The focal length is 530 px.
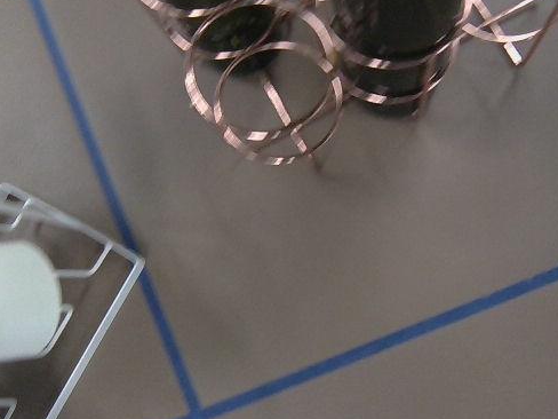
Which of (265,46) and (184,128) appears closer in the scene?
(265,46)

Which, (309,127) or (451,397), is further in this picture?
(309,127)

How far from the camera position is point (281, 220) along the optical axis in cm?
41.3

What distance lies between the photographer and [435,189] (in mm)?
398

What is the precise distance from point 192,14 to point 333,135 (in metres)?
0.140

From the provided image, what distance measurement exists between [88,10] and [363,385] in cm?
38.2

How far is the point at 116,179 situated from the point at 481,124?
11.49 inches

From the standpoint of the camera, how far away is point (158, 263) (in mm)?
424

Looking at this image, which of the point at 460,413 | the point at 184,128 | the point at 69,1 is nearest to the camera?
the point at 460,413

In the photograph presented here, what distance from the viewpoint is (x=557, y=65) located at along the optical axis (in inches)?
15.65

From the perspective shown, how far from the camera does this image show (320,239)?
1.332 ft

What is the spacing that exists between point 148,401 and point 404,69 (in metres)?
0.304

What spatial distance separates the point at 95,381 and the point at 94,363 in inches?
0.55

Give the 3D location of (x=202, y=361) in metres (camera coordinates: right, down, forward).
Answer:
(-0.058, 0.116, 0.407)

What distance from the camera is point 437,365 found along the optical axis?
1.242ft

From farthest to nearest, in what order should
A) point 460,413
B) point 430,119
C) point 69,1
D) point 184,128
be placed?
point 69,1 → point 184,128 → point 430,119 → point 460,413

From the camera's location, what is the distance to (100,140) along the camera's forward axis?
0.449 m

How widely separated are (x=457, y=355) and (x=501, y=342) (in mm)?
32

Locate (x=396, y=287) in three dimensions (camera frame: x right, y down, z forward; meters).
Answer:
(0.088, 0.059, 0.392)

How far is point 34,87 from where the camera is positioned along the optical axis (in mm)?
466

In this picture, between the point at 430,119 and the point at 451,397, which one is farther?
the point at 430,119

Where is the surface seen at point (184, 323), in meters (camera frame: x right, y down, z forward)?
(-0.073, 0.088, 0.414)

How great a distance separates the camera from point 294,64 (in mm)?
432
